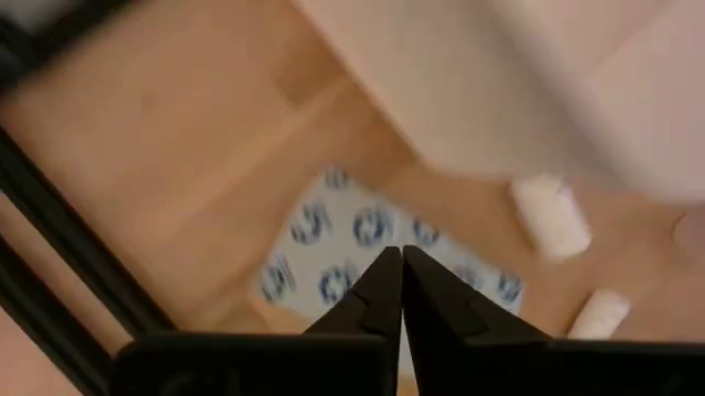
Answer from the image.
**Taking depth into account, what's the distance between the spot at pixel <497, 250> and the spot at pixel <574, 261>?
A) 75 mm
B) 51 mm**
A) 75 mm

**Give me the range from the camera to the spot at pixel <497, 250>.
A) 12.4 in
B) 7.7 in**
A) 12.4 in

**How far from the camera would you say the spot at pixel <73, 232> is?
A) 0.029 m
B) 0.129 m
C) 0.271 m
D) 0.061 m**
C) 0.271 m

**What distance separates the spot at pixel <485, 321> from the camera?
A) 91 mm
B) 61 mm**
B) 61 mm

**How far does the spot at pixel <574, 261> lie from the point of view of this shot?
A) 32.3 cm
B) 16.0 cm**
A) 32.3 cm

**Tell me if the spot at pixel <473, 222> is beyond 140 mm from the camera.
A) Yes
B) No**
A) Yes

